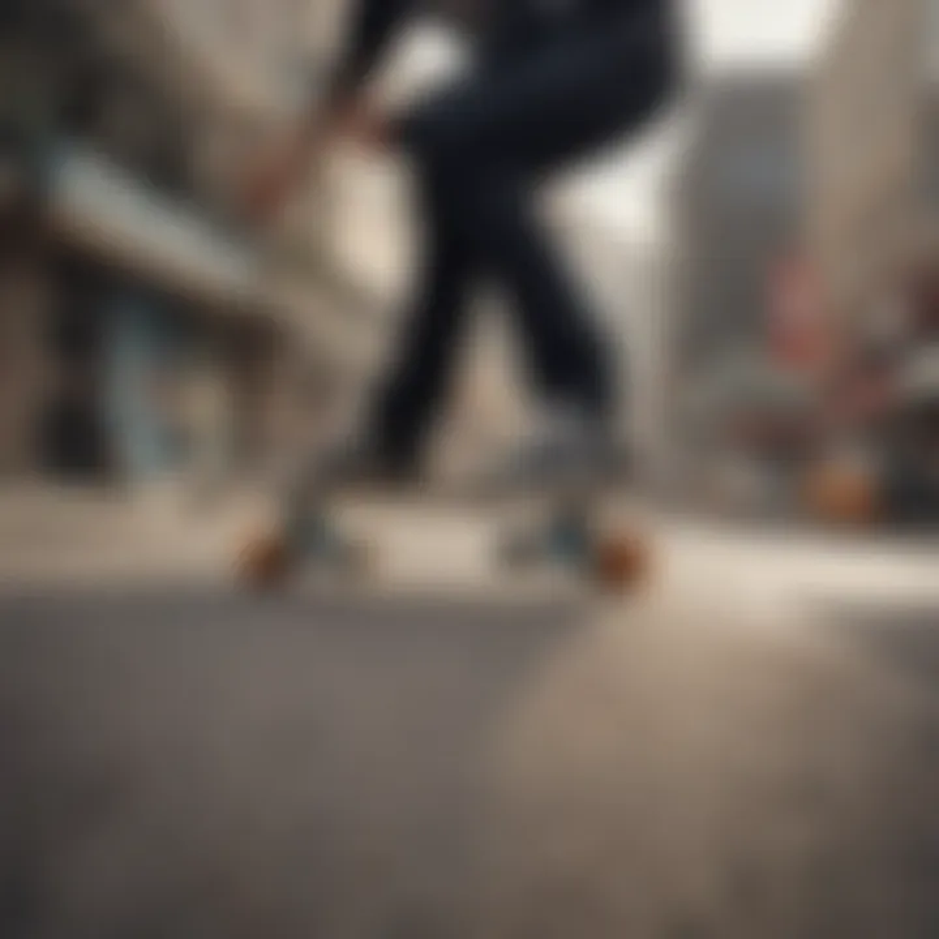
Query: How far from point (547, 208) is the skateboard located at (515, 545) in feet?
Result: 2 feet
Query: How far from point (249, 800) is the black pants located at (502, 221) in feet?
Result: 4 feet
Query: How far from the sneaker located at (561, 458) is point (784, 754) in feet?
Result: 3 feet
